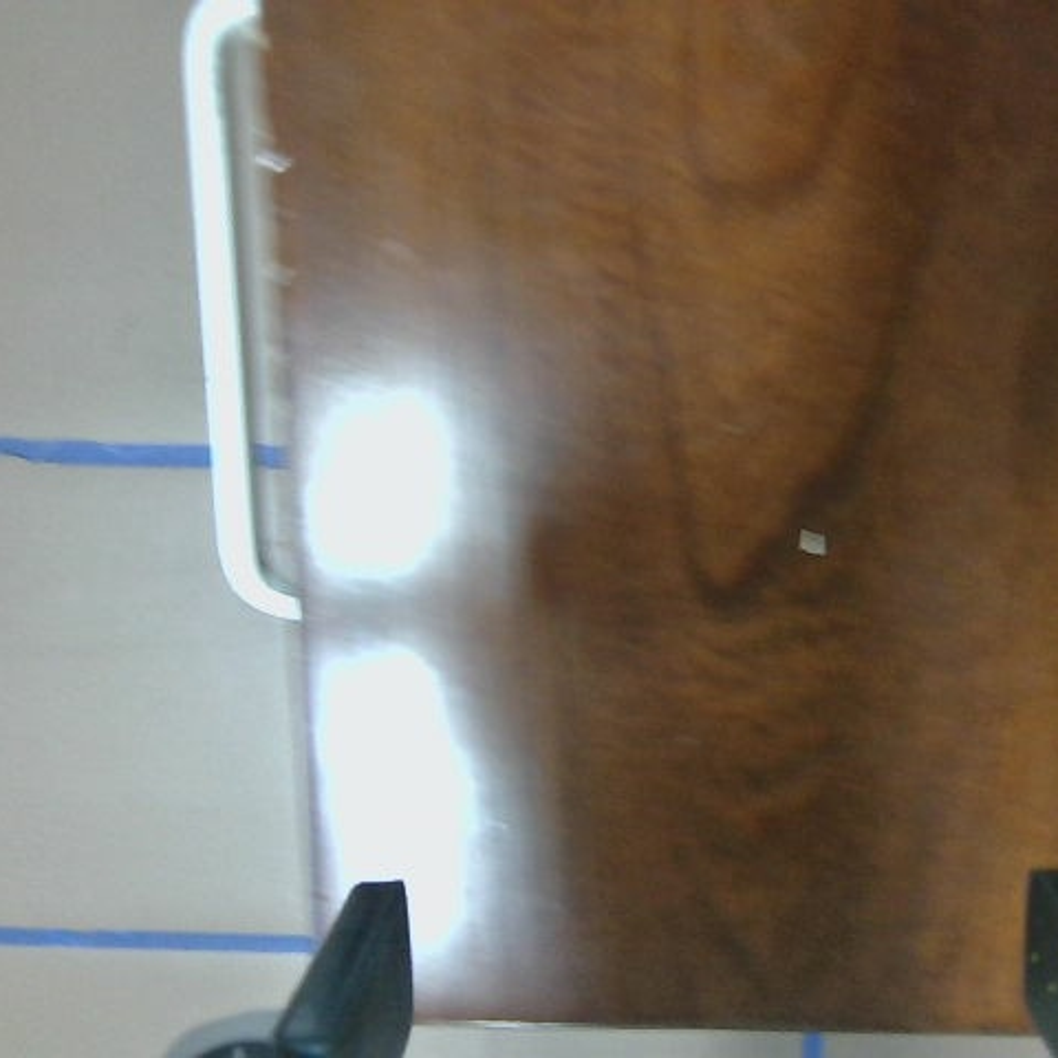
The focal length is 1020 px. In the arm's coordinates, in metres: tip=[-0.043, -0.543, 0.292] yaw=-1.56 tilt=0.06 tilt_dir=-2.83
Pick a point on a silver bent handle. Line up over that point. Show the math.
Silver bent handle: at (208, 153)
Where the gripper would land: (679, 711)
Gap right in the picture ≈ -0.133 m
Gap up in the picture ≈ 0.146 m
Picture right, in the arm's axes = (cos(yaw), sin(yaw)) = (cos(-1.56), sin(-1.56)) = (0.011, -1.000)
Picture up, in the arm's axes = (-sin(yaw), cos(yaw)) = (1.000, 0.011)
Move = gap right × picture right + gap up × picture up = -0.133 × (0.011, -1.000) + 0.146 × (1.000, 0.011) = (0.145, 0.135) m
Target = tip + move = (-0.043, -0.543) + (0.145, 0.135) = (0.102, -0.408) m
Distance to move = √(0.145² + 0.135²) = 0.198 m
Lined up to begin with (within 0.02 m)? 0.198 ≥ 0.02, so no
